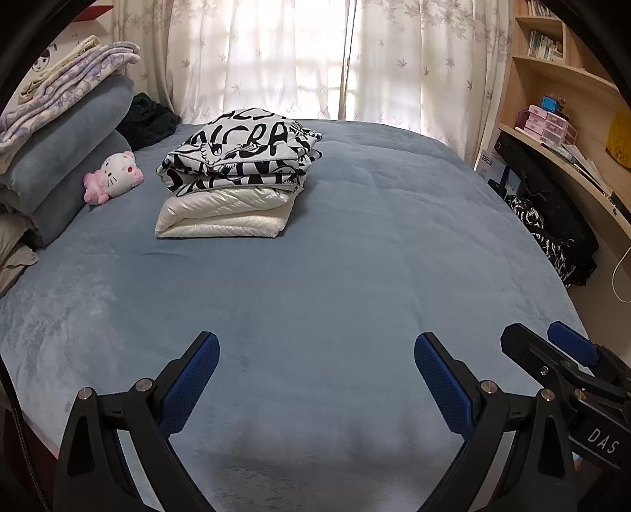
Prompt: Which is nearer to the camera, would you say: the surface at column 456, row 143 or the surface at column 230, row 241?
A: the surface at column 230, row 241 B: the surface at column 456, row 143
Response: A

Prompt: What distance is the surface at column 407, row 268 from the camera at?
A: 0.45 m B: 0.76 m
Response: A

Prompt: Do you think the surface at column 269, row 373 or the surface at column 264, row 150 is closer to the camera?
A: the surface at column 264, row 150 B: the surface at column 269, row 373
Response: B

Prompt: Distance from camera: which is greater, the surface at column 492, row 244 or the surface at column 249, row 409?
A: the surface at column 492, row 244 B: the surface at column 249, row 409
Response: A

Prompt: how far away is the surface at column 407, row 268 from the surface at column 492, row 244
A: 0.20 m B: 0.31 m C: 0.49 m D: 0.77 m
Response: B

Prompt: Not the pixel distance, the real one: how far is the surface at column 230, row 241 from the surface at column 456, row 143?
A: 1.27 m B: 0.41 m C: 0.72 m
Response: A

